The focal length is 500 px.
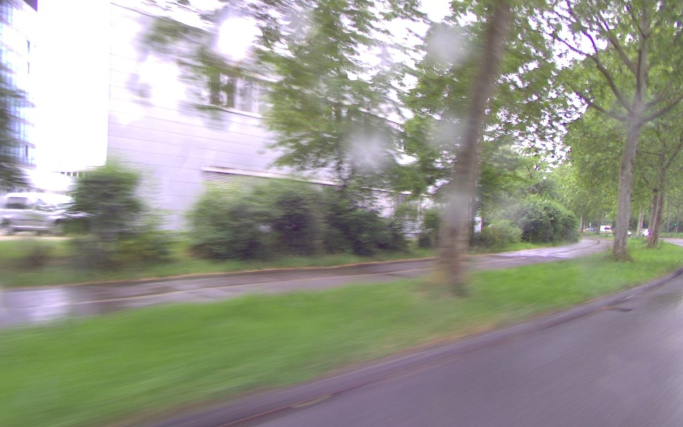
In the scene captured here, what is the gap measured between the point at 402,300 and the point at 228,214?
745 centimetres

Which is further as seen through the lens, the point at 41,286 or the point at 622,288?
the point at 622,288

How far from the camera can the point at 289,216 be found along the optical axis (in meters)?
16.3

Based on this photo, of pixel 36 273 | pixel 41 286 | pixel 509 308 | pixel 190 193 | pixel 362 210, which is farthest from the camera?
pixel 190 193

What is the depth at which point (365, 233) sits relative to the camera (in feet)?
60.8

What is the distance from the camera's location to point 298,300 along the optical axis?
8422 millimetres

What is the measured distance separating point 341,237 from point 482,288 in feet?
27.5

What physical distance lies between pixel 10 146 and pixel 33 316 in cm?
564

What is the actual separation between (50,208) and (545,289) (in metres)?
11.3

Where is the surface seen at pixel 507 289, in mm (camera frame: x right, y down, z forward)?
(3415, 1524, 10749)

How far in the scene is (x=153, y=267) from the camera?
1202 cm

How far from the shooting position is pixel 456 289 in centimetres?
981

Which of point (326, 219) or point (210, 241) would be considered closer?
point (210, 241)

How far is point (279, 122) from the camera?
33.7ft

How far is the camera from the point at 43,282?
9.83 m

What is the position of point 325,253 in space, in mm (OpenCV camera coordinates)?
(-591, 1356, 17350)

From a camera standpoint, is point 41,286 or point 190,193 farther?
point 190,193

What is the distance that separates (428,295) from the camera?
821 cm

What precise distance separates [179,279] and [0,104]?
5.51 metres

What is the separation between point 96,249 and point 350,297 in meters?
6.96

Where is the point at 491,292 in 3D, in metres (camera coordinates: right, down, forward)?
(2.77, 1.42, 9.59)

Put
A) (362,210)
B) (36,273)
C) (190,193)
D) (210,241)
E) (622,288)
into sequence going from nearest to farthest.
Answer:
1. (36,273)
2. (622,288)
3. (210,241)
4. (362,210)
5. (190,193)

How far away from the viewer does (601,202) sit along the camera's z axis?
7836 centimetres
